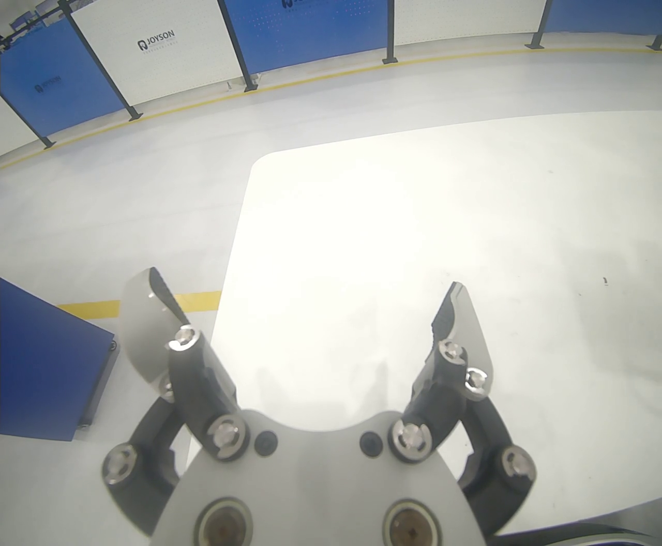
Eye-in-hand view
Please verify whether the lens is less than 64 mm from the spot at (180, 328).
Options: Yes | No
No
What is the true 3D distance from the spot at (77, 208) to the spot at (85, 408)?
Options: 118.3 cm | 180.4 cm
180.4 cm
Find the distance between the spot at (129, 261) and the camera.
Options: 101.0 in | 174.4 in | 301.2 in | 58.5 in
58.5 in
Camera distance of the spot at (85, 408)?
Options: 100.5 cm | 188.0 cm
100.5 cm
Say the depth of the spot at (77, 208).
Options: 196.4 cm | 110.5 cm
196.4 cm
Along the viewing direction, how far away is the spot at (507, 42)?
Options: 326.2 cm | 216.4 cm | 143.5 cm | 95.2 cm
216.4 cm
